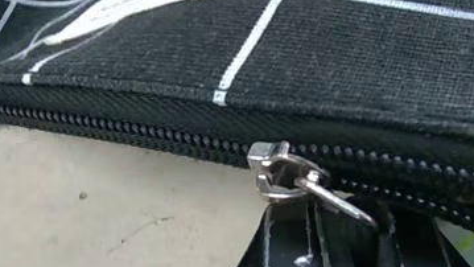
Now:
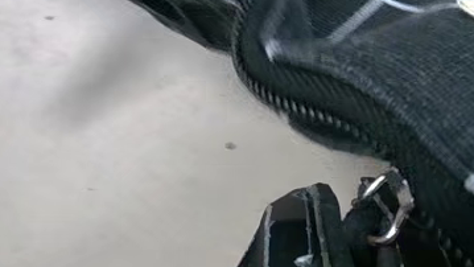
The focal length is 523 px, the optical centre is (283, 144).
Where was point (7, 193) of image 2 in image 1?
out of view
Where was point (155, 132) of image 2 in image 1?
[10, 202]
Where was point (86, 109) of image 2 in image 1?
out of view
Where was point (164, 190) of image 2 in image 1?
[28, 256]
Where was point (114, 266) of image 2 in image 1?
out of view
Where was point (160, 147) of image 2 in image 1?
[18, 215]
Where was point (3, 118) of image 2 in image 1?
out of view
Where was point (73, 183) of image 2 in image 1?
out of view
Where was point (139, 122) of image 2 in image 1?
out of view
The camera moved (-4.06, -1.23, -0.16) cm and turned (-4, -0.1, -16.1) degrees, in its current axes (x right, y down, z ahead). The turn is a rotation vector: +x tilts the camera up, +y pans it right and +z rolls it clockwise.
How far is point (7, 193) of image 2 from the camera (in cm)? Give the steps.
Match in image 1: out of view, so can't triangulate
Depth by eye: about 14.2 cm
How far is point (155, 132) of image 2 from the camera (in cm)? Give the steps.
Match in image 1: (10, 202)
Lens distortion: small
Corrected for the turn = (10, 202) rotated by (4, 0.1, 16.1) degrees = (11, 88)
Disparity in x = 11 - 155 = -144 px
Pixels from centre = 11 - 283 = -272 px
Depth = (focal length * move right - pixels from centre * move ahead) / disparity = (523 * (-4.06) - (-272) * (-0.16)) / (-144) = (-2123.38 - 43.52) / (-144) = -2166.9 / (-144) = 15.0 cm
